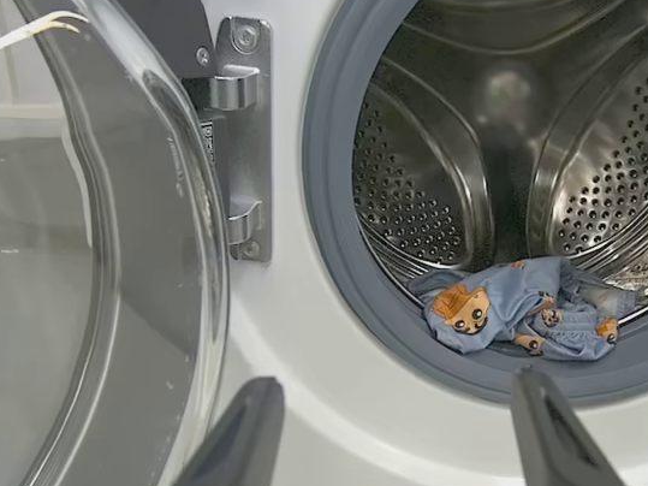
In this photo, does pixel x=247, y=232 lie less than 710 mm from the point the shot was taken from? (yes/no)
yes
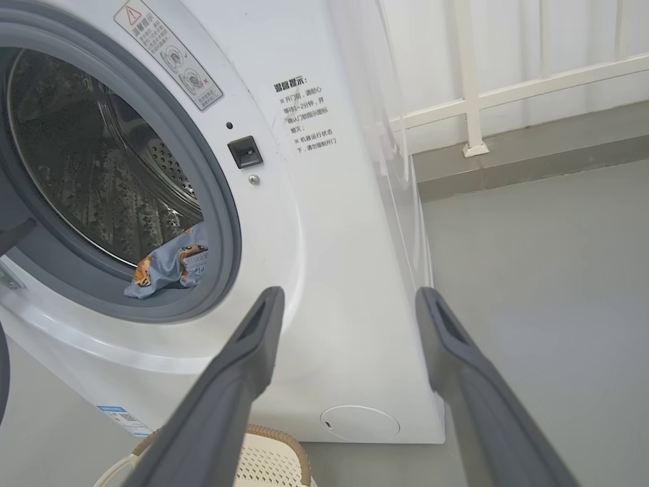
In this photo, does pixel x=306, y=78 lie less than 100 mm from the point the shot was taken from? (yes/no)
no
